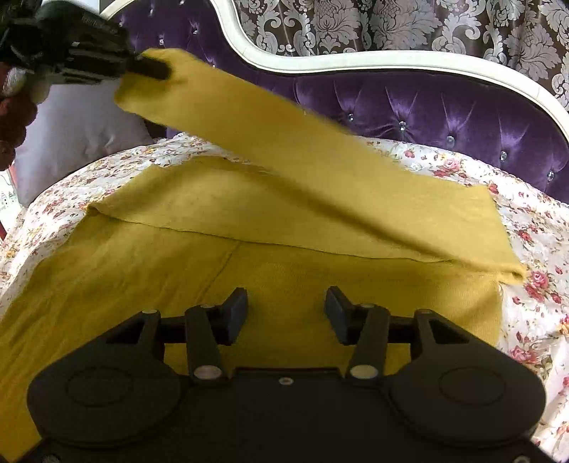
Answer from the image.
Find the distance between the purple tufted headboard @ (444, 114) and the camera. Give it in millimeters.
339 millimeters.
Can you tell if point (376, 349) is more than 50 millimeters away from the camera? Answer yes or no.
Yes.
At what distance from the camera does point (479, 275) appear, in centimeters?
14.9 centimeters.
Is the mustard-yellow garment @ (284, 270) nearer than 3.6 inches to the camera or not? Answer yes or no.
No.
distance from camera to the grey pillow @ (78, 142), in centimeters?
42.0 centimeters.
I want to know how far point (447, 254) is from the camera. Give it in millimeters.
171 millimeters.
